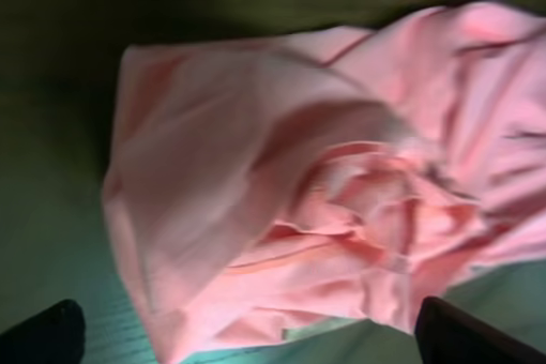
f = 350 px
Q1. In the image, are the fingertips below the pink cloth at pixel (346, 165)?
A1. yes

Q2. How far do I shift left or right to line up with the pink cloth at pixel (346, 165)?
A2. right 4.9cm

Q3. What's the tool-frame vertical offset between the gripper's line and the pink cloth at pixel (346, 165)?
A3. up 1.2cm

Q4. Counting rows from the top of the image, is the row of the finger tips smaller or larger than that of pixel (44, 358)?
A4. smaller

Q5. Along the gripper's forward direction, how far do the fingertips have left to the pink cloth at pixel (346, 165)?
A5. about 8.3cm

